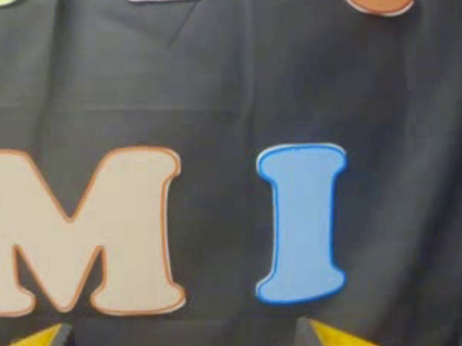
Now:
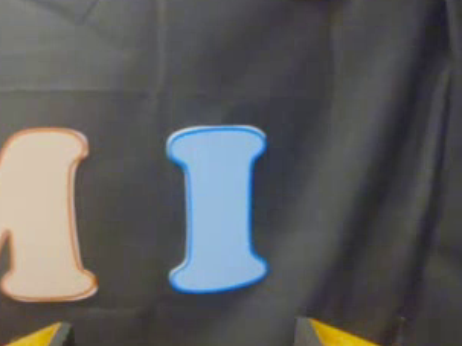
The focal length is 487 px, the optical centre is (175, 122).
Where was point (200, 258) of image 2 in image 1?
[284, 270]
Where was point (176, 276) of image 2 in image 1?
[261, 288]
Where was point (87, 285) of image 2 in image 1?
[177, 298]
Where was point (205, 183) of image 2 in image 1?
[290, 199]
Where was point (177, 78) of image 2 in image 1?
[263, 98]
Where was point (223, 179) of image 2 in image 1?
[307, 195]
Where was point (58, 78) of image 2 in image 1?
[151, 98]
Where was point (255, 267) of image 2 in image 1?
[334, 278]
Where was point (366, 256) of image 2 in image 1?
[435, 266]
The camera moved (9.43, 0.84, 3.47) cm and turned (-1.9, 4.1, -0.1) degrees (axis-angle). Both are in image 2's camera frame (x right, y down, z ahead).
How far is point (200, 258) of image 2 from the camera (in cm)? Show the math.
Same point in image 1: (284, 270)
Lens distortion: too large to triangulate
Depth: about 81.4 cm
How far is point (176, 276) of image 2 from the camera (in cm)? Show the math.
Same point in image 1: (261, 288)
Lens distortion: too large to triangulate
Depth: about 80.4 cm
